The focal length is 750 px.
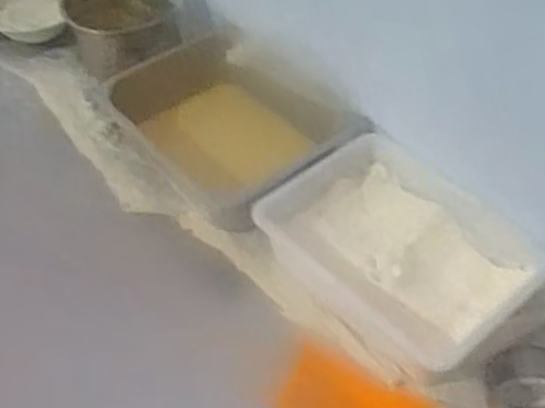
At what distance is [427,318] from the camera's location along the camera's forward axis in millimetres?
903

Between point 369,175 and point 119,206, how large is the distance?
366mm

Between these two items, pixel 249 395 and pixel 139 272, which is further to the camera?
pixel 139 272

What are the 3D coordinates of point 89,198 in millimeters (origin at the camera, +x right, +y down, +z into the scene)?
(-270, -8, 1115)

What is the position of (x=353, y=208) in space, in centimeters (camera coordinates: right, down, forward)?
(10.8, 0.6, 98.5)

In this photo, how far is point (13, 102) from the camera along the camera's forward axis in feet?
4.323

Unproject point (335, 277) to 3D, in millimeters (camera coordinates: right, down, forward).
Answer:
(80, 93, 944)

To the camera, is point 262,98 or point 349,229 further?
point 262,98

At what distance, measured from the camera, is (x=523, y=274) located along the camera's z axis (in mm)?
913

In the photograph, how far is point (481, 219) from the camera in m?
0.954

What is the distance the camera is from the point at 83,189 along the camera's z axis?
3.686 ft

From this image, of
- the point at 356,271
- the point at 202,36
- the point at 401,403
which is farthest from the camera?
the point at 202,36

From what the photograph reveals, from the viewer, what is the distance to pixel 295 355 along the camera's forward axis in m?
0.934

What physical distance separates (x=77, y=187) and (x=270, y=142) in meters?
0.299

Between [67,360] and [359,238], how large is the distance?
0.425 m

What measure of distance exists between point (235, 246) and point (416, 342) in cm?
27.4

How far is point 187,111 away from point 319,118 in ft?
0.822

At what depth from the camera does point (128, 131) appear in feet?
3.693

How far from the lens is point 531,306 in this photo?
0.887 metres

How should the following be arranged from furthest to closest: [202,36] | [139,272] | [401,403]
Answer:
[202,36] > [139,272] > [401,403]

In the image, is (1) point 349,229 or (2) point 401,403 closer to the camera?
(2) point 401,403

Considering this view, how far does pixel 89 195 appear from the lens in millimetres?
1119
